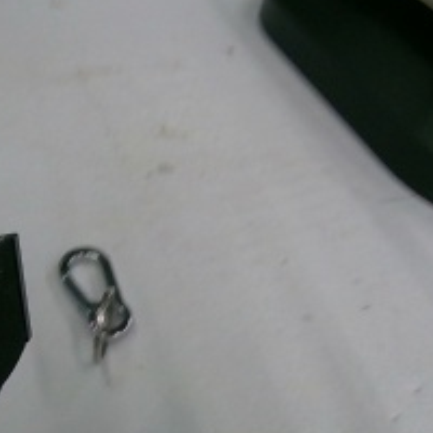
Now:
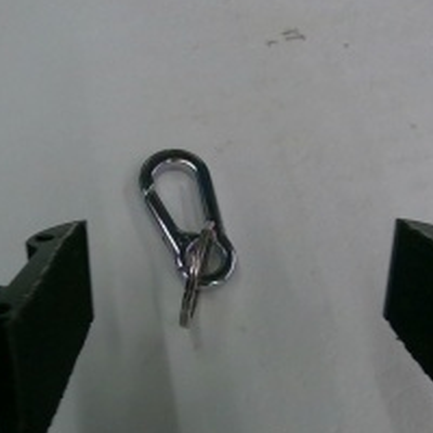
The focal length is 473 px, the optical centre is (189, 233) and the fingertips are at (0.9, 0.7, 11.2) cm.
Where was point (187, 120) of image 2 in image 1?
[91, 228]
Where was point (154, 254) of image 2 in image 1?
[71, 322]
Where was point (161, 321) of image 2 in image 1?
[77, 370]
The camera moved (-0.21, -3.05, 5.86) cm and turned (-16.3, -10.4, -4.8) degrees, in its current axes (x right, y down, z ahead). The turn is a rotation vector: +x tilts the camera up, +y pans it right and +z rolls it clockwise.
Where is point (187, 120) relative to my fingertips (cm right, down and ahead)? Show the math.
In image 1: (91, 228)
Lens distortion: small
Without the rotation = (91, 228) rotated by (16.3, 10.4, 4.8) degrees = (183, 86)
Parallax in y = 86 − 120 = -34 px
Pixels from centre = 86 − 233 = -147 px
Depth = (focal length × move down − pixels from centre × move ahead) ÷ parallax = (473 × (-3.05) − (-147) × 5.86) ÷ (-34) = (-1442.65 − (-861.42)) ÷ (-34) = -581.23 ÷ (-34) = 17.1 cm
Right of the camera = (x − centre x) × depth ÷ focal length = (187 − 189) × 17.1 ÷ 473 = -0.1 cm
Down from the camera = (y − centre y) × depth ÷ focal length = (120 − 233) × 17.1 ÷ 473 = -4.1 cm
From the fingertips = (right, down, depth) − fingertips = (-0.1, -4.1, 17.1) − (0.9, 0.7, 11.2) = (-1.0, -4.8, 5.9) cm
Would closing now pinch that exact spot? no
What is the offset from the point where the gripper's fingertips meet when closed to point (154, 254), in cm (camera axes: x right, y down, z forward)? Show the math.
In image 1: (71, 322)
Lens distortion: small
Without the rotation = (71, 322) rotated by (16.3, 10.4, 4.8) degrees = (159, 179)
Parallax in y = 179 − 254 = -75 px
Pixels from centre = 179 − 233 = -54 px
Depth = (focal length × move down − pixels from centre × move ahead) ÷ parallax = (473 × (-3.05) − (-54) × 5.86) ÷ (-75) = (-1442.65 − (-316.44)) ÷ (-75) = -1126.21 ÷ (-75) = 15.0 cm
Right of the camera = (x − centre x) × depth ÷ focal length = (154 − 189) × 15.0 ÷ 473 = -1.1 cm
Down from the camera = (y − centre y) × depth ÷ focal length = (254 − 233) × 15.0 ÷ 473 = 0.7 cm
From the fingertips = (right, down, depth) − fingertips = (-1.1, 0.7, 15.0) − (0.9, 0.7, 11.2) = (-2.0, 0.0, 3.8) cm
Would closing now pinch that exact spot? no
